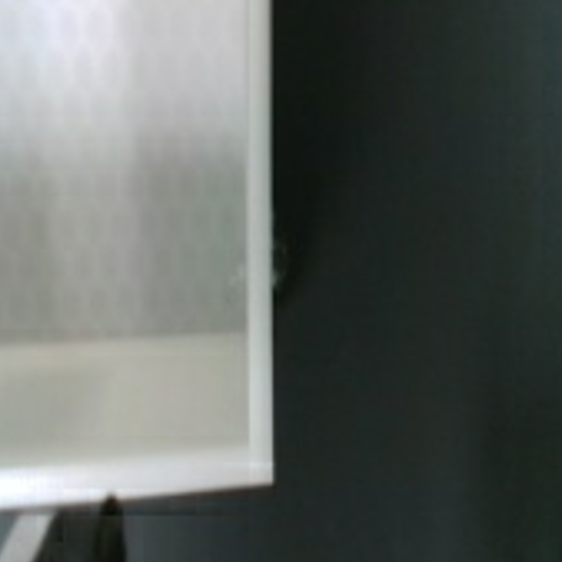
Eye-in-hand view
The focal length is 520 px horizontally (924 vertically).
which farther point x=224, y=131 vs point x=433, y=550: Point x=433, y=550
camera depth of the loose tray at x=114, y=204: 14 cm
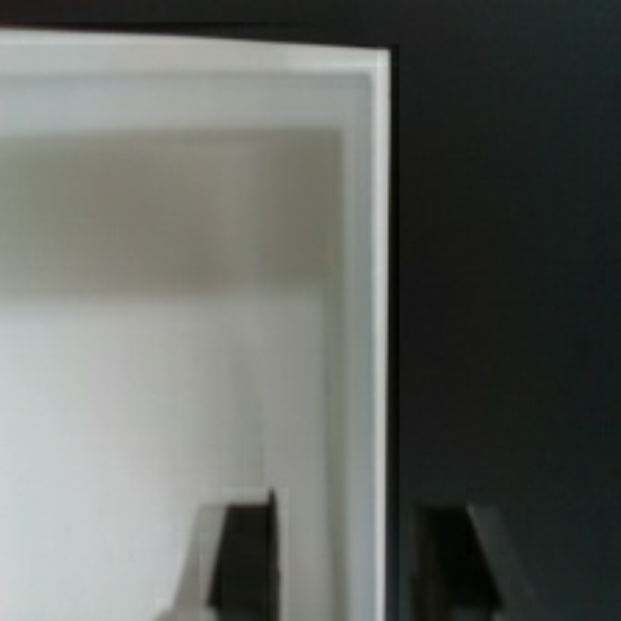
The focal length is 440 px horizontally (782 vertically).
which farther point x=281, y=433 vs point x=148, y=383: Point x=148, y=383
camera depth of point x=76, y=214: 17 cm
